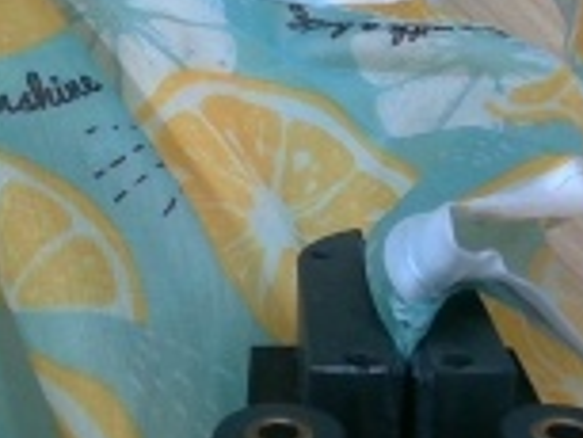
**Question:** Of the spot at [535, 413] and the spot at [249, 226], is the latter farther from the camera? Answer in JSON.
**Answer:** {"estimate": true}

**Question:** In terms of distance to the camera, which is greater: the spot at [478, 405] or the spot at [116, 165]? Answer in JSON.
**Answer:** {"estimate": "spot at [116, 165]"}

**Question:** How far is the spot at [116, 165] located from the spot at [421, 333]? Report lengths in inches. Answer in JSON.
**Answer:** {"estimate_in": 2.4}

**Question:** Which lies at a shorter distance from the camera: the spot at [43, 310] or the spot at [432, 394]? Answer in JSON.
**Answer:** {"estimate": "spot at [432, 394]"}

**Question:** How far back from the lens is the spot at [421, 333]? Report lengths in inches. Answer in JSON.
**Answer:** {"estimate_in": 3.4}

